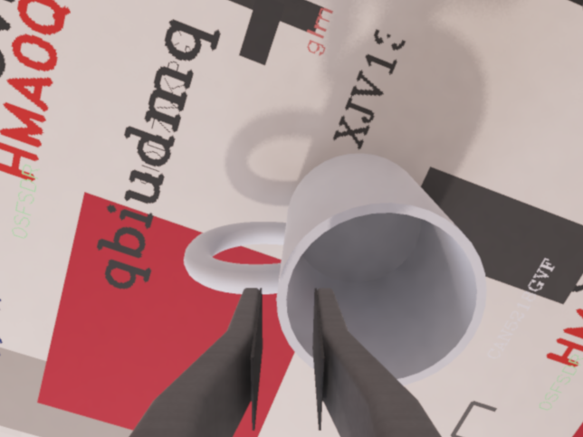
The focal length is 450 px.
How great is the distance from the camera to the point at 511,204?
0.207m

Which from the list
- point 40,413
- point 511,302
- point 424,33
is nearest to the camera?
point 424,33

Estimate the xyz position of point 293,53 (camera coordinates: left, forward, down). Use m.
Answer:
(-0.001, 0.189, -0.069)

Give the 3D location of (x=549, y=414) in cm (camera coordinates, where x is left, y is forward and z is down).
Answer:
(-14.3, 24.6, 10.8)

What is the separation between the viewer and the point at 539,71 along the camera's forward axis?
0.188 meters

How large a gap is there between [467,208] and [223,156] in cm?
11.5

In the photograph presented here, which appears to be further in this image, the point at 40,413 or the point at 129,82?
the point at 40,413

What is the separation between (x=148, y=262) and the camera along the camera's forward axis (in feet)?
0.732

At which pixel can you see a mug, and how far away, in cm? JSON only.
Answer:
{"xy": [365, 265], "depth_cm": 21.5}

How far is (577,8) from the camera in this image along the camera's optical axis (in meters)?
0.180

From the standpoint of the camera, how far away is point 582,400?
0.793 feet

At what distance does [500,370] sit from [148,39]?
9.26 inches

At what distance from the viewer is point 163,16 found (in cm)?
18.7

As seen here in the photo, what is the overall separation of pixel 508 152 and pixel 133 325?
0.200 m

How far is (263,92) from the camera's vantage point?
19.5 centimetres

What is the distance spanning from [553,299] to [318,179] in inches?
5.47

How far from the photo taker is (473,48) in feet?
0.611
